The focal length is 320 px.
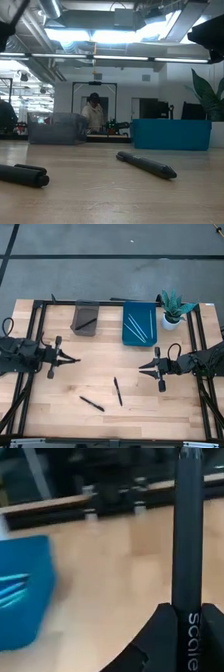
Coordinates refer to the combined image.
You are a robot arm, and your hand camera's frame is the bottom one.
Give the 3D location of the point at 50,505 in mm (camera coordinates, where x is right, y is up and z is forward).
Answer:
(-146, 133, 819)

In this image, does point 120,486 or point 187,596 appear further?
point 120,486

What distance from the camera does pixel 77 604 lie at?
1.524 feet

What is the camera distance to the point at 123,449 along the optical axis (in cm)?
41.1

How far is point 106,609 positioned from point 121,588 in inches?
1.91

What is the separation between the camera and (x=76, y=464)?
3.454 ft

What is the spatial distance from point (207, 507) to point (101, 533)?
0.762 feet

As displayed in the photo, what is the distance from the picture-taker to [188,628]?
9.2 cm

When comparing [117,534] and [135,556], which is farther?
[117,534]

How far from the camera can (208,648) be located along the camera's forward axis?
0.08m

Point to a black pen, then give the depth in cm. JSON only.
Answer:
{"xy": [186, 539], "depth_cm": 9.7}

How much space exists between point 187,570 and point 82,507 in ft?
2.23

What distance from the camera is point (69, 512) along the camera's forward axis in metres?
0.75

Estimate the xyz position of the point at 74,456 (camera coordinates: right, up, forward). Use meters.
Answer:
(-0.113, 0.324, 1.041)

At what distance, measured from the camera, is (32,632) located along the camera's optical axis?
41.0cm

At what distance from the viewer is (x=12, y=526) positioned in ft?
2.51

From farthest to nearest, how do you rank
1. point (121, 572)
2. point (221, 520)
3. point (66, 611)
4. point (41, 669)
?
point (221, 520) > point (121, 572) > point (66, 611) > point (41, 669)

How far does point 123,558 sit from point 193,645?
0.47 m
